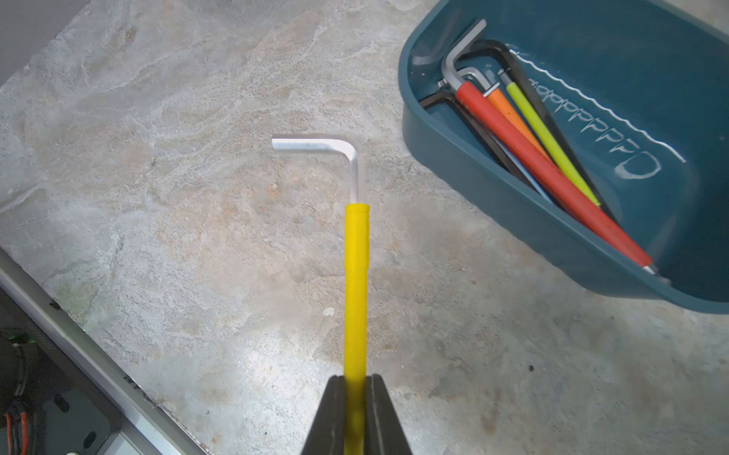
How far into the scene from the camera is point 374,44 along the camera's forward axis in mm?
263

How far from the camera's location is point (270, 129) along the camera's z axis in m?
0.25

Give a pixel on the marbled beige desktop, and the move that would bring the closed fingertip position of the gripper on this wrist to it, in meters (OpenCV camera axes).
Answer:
(177, 216), offset (-0.164, -0.071, 0.140)

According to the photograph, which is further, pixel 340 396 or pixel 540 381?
pixel 540 381

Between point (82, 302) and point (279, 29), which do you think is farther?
point (279, 29)

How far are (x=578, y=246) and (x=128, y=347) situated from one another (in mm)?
337

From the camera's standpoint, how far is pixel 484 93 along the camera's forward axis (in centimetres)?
22.5

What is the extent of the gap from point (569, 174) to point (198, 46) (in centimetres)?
37.9

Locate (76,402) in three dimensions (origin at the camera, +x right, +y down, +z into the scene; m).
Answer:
(-0.211, 0.115, 0.193)

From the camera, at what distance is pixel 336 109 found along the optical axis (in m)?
0.25

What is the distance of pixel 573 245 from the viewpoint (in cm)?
15.6

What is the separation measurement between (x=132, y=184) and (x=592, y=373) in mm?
416

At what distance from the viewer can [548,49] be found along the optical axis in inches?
8.49

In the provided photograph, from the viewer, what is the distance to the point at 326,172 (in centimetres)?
23.5

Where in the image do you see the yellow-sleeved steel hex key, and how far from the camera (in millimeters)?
(356, 275), 82 millimeters

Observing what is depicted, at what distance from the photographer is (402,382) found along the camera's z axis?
0.631ft

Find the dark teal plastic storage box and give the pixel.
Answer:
[493, 196]

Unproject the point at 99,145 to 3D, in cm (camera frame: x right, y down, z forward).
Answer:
(-25.9, -9.0, 25.9)

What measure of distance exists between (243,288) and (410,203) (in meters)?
0.16

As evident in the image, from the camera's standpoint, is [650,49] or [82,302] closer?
[650,49]
